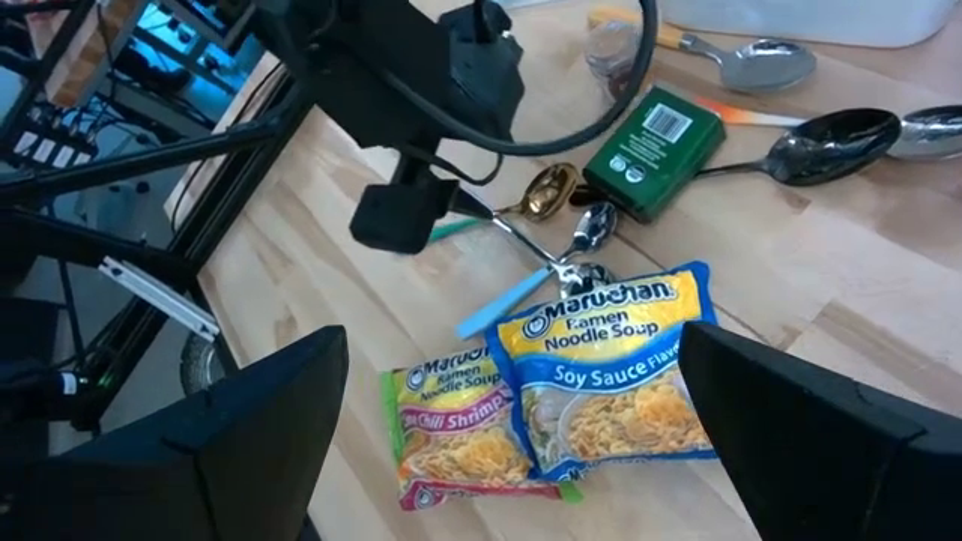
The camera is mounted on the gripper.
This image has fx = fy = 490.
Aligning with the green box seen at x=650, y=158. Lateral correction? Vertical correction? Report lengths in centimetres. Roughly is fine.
10 centimeters right / 1 centimeter up.
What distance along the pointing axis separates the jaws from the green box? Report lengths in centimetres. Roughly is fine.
Approx. 24 centimeters.
